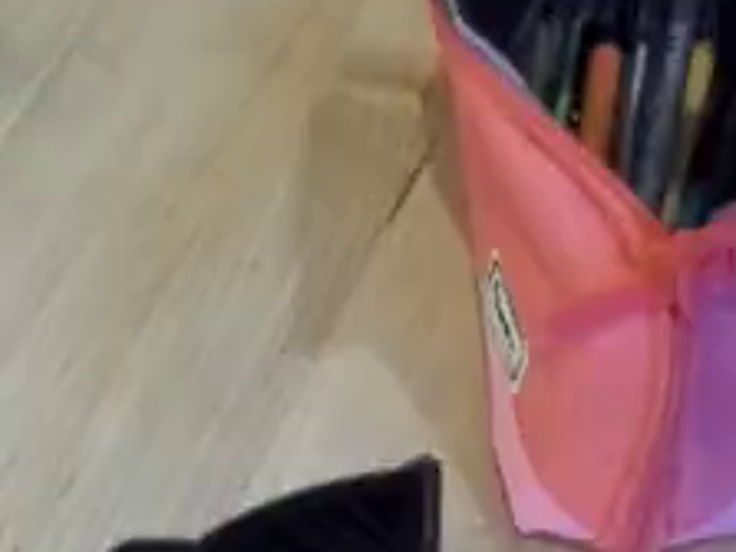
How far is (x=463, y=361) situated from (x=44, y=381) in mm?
134

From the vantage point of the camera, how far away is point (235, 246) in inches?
16.03

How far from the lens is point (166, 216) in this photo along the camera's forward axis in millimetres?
415

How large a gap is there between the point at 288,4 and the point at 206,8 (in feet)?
0.099

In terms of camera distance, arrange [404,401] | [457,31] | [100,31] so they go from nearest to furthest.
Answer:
[457,31] → [404,401] → [100,31]

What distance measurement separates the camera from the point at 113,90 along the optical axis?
442mm

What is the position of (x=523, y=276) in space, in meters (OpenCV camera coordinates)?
(0.042, 0.000, 0.327)

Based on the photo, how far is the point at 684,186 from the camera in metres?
0.366

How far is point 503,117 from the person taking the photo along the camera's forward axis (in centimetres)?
31.3

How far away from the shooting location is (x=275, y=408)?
378mm

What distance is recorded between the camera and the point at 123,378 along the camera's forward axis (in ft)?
1.271

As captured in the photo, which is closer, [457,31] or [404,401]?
[457,31]

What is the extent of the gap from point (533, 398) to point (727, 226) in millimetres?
75

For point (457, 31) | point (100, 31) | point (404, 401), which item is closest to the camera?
point (457, 31)

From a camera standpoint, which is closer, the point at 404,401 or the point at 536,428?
the point at 536,428

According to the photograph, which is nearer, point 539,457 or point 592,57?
point 539,457

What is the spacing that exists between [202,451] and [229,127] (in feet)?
0.393

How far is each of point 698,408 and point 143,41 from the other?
25.4 centimetres

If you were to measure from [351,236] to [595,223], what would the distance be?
0.125m

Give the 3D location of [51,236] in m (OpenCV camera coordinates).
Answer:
(-0.106, -0.012, 0.415)

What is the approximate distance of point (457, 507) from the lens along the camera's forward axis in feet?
1.171

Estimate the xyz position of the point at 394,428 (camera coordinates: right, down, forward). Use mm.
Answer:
(8, 47, 371)

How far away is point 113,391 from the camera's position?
38.6 centimetres
